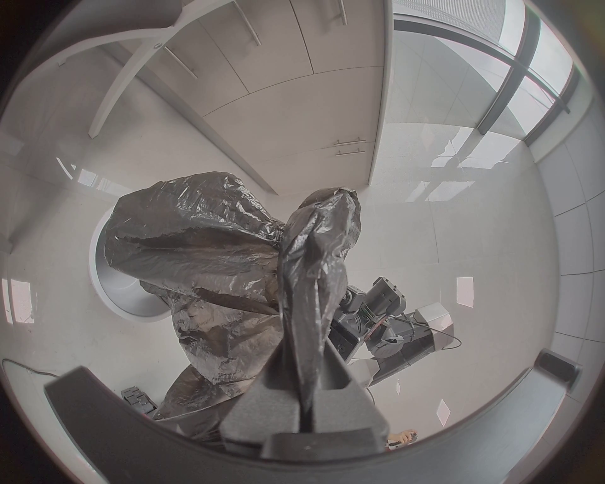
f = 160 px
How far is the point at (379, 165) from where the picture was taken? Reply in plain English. I'd estimate 1055 mm.
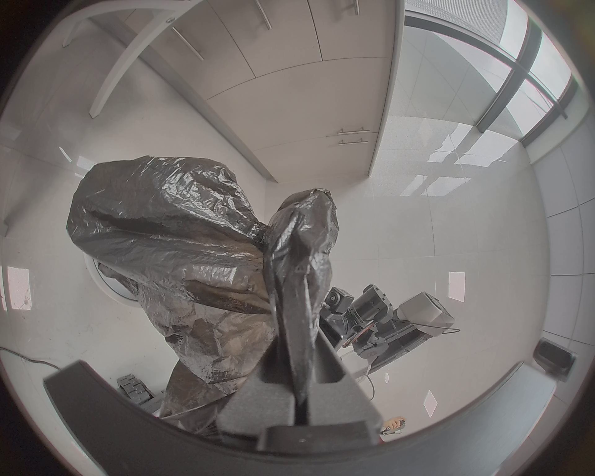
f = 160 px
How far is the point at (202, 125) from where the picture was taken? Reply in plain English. I'd estimate 568 mm.
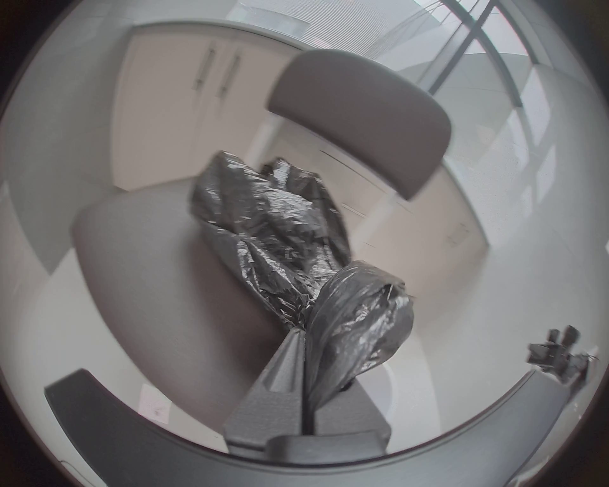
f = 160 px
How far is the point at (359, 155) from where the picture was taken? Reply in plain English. I'd estimate 281 mm.
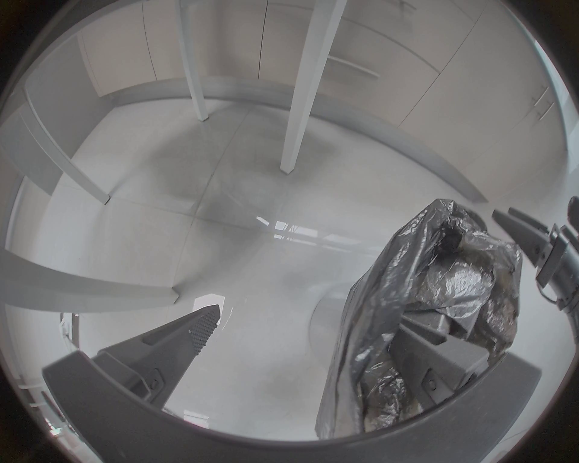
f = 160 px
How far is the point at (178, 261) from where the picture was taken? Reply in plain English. I'd estimate 255 mm.
